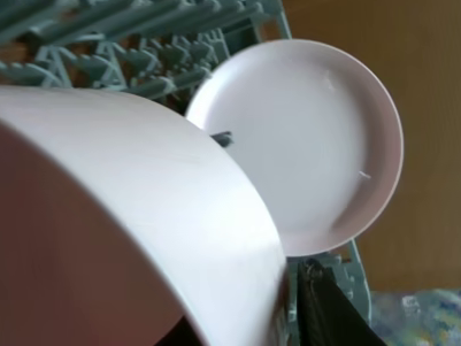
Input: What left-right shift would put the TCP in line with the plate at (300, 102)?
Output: right by 0.9 inches
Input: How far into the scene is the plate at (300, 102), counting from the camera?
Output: approximately 13.0 inches
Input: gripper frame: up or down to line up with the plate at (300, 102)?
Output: down
